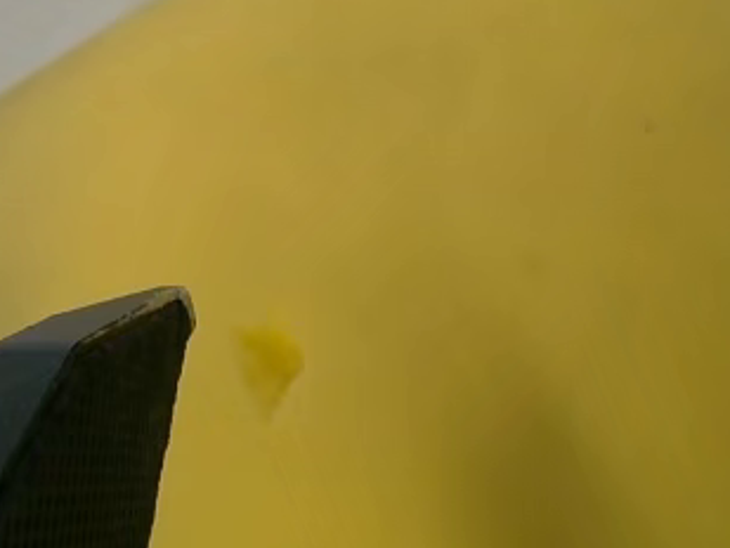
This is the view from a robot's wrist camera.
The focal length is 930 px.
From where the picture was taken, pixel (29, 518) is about 65 mm away.
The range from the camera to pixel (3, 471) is 63 mm.
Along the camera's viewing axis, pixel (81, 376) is 73 mm out.
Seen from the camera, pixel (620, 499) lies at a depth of 142 mm.
